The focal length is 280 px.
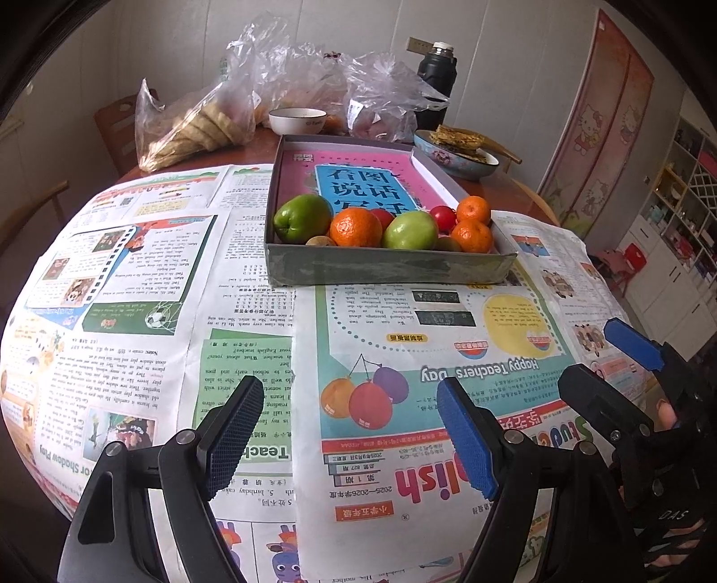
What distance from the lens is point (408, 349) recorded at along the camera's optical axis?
189 millimetres

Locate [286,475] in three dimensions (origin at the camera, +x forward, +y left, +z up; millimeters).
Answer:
(123, 35, -88)

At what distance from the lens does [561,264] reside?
322 millimetres

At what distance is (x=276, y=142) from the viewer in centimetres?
44.9

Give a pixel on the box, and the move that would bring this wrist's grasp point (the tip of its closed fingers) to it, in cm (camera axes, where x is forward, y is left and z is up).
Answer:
(385,265), offset (7.7, -2.5, 6.6)

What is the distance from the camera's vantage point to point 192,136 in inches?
13.57

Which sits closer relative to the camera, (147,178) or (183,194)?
(183,194)

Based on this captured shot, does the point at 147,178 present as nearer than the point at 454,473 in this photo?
No

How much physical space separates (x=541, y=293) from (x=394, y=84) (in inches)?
18.21

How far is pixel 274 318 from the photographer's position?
190 mm

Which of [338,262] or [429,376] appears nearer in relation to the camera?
[429,376]

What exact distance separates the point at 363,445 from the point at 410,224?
15.7 cm

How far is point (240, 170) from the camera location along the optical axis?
0.35m

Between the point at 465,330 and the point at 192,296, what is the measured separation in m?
0.22

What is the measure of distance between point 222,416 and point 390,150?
466mm

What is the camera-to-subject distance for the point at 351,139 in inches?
15.53

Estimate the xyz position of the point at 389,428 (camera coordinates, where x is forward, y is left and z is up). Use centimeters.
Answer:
(14.9, -2.1, -7.1)

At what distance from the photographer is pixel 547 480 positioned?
2.19 inches
